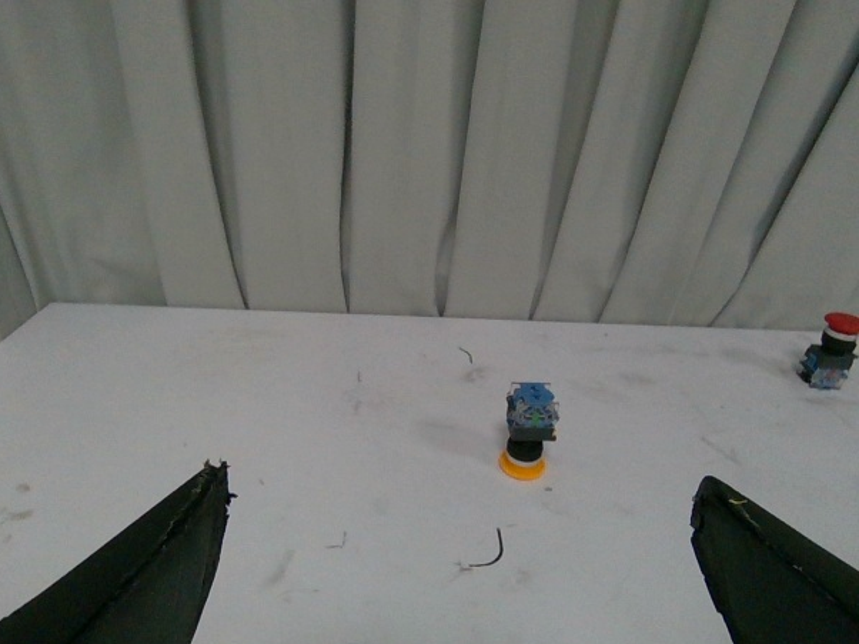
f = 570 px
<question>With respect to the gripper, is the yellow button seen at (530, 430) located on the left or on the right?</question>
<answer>right</answer>
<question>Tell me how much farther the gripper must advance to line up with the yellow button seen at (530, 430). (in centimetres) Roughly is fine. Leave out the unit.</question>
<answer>27</answer>
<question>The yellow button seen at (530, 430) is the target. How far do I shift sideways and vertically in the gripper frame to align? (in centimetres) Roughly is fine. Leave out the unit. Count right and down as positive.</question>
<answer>[9, 20]</answer>
